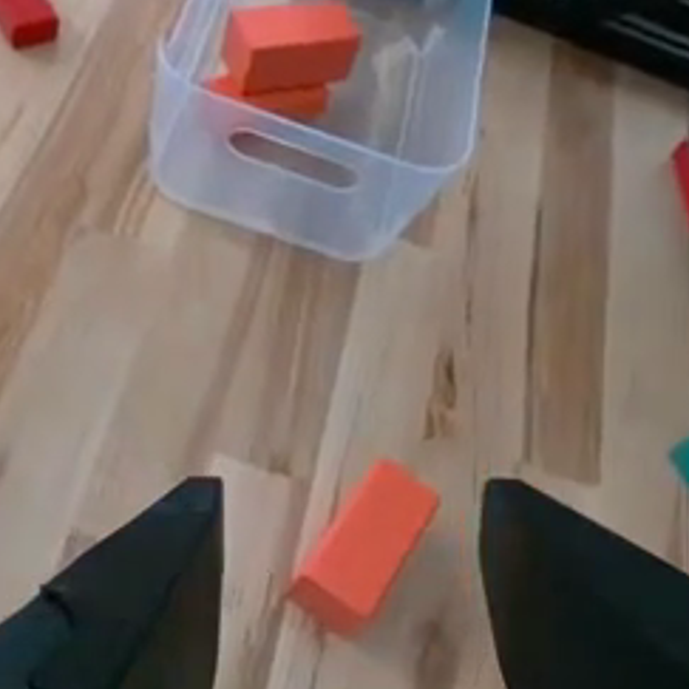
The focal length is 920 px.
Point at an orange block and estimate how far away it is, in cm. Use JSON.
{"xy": [364, 545], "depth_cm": 34.7}
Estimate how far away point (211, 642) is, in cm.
9.2
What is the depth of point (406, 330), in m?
0.44
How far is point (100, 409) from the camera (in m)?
0.38
